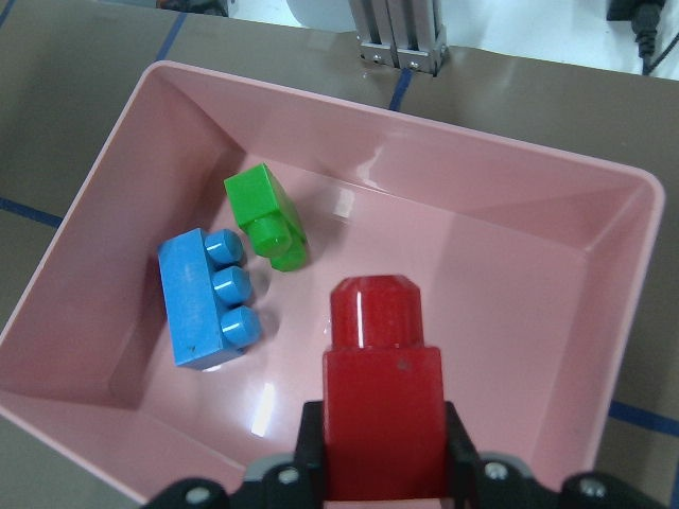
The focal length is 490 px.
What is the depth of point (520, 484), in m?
0.105
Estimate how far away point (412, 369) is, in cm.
13.1
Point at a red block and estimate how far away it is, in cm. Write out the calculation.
Position in the image: (383, 384)
Edge pixels: (325, 390), (442, 385)
Apparent size = √((442 − 325)² + (390 − 385)²) = 117 px
True size ≈ 3.1 cm
Distance from the camera = focal length × true size / apparent size = 490 × 3.1 / 117 = 13.0 cm
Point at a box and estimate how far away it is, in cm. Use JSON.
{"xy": [522, 239], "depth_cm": 34.2}
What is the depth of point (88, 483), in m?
0.355
